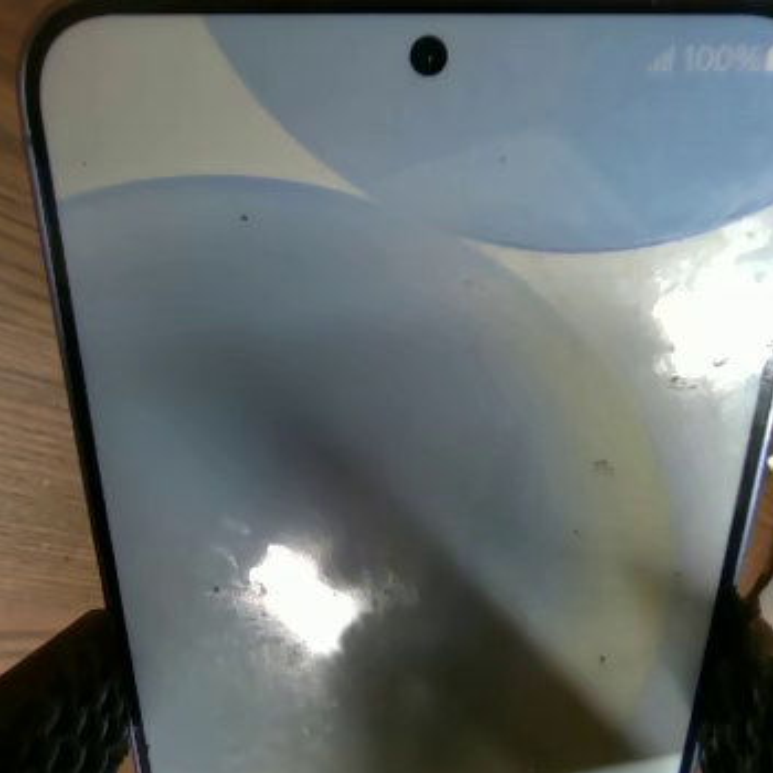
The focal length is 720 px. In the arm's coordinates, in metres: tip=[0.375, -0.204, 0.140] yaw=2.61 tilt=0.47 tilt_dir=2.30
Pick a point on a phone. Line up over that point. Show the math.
Phone: pixel (431, 398)
Spot straight below the gripper: (381, 652)
Error right in the image ~ 0.006 m
Error up in the image ~ 0.039 m
Image right, in the arm's axes = (cos(yaw), sin(yaw)) = (cos(2.61), sin(2.61)) = (-0.862, 0.507)
Image up, in the arm's axes = (-sin(yaw), cos(yaw)) = (-0.507, -0.862)
Move = error right * image right + error up * image up = 0.006 * (-0.862, 0.507) + 0.039 * (-0.507, -0.862) = (-0.025, -0.031) m
New position = tip + move = (0.375, -0.204) + (-0.025, -0.031) = (0.350, -0.235) m
Distance to move = sqrt((-0.025)**2 + (-0.031)**2) = 0.040 m
Lined up before the move (within 0.02 m)? 0.040 >= 0.02, so no
